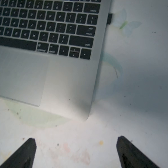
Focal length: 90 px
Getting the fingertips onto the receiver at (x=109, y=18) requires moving six centimetres to the right, eleven centimetres up and thirteen centimetres forward.
